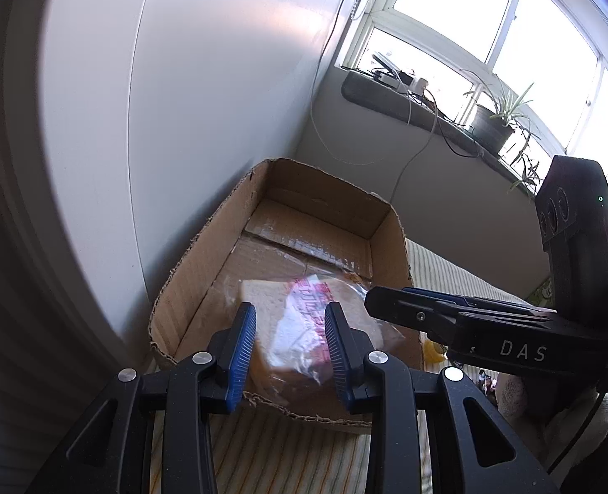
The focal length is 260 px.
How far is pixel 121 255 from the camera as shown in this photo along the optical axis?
9.3cm

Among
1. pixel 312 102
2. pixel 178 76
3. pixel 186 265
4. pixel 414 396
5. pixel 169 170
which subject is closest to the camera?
pixel 414 396

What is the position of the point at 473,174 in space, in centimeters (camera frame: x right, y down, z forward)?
(48.5, -20.3, 59.2)

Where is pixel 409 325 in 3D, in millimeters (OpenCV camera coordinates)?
(57, 42, 124)

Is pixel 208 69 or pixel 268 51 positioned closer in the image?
pixel 208 69

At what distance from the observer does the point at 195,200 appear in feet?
0.57

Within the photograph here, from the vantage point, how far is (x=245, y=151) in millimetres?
243

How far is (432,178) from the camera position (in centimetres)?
63.2

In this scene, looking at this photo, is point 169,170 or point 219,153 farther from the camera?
point 219,153

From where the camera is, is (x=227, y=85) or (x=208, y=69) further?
(x=227, y=85)

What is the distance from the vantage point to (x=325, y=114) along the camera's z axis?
599mm

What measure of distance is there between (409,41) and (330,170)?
3.267ft

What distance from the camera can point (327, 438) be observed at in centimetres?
14.9

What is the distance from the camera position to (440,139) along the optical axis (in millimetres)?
563

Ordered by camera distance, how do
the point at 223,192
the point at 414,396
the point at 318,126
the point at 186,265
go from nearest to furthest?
the point at 414,396
the point at 186,265
the point at 223,192
the point at 318,126

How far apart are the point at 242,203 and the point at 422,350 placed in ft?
0.67

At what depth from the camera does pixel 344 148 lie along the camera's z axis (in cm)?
64.3

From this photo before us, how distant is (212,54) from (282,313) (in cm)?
16.5

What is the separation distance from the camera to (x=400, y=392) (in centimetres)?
6.0

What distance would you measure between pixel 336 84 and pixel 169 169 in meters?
0.58

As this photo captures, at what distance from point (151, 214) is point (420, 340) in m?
0.20

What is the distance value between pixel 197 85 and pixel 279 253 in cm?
18.5

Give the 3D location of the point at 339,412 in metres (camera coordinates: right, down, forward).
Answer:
(0.028, 0.125, 0.163)
